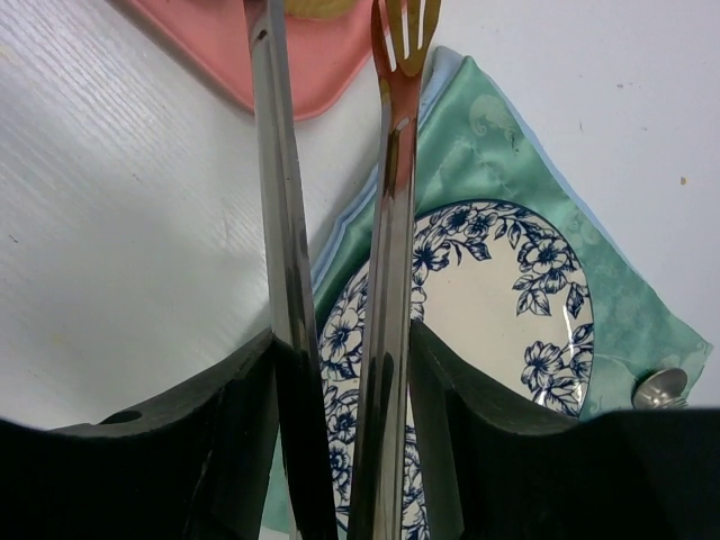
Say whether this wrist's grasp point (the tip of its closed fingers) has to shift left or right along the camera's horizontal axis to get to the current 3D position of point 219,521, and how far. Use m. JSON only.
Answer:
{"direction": "left", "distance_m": 0.021}

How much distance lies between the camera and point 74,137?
174 mm

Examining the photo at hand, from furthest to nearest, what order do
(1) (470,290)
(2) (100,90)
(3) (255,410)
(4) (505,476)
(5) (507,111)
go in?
(1) (470,290), (5) (507,111), (2) (100,90), (3) (255,410), (4) (505,476)

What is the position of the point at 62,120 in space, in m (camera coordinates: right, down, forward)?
(-0.117, -0.059, 0.171)

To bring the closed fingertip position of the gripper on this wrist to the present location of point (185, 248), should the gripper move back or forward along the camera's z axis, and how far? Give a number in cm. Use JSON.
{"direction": "forward", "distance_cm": 5.0}

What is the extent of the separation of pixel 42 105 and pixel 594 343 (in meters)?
0.336

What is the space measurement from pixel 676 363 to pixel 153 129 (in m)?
0.441

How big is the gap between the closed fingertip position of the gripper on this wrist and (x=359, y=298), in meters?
0.079

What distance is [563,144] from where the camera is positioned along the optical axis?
29.9 centimetres

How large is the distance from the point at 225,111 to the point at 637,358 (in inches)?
14.37

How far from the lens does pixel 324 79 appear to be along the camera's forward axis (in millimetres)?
215

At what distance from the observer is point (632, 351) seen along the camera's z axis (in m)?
0.362

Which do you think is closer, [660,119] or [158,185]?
[158,185]

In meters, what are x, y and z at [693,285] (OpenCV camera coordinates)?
(0.306, 0.011, 0.406)

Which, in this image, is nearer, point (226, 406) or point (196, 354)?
point (226, 406)

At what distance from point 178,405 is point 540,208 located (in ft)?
0.838

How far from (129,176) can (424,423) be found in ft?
0.514

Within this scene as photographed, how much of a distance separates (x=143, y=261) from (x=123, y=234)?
0.014 meters

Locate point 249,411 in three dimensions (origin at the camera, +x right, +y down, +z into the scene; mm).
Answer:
(-26, 31, 100)

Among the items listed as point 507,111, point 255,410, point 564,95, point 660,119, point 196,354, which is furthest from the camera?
point 660,119

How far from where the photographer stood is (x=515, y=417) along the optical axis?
69 millimetres

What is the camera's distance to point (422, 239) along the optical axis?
0.779 ft

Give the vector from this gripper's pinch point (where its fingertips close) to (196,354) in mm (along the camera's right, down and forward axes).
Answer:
(-73, 19, 60)

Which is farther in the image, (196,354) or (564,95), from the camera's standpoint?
(564,95)

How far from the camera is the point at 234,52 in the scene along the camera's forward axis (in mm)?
194

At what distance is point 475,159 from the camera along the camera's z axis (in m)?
0.247

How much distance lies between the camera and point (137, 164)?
7.30 inches
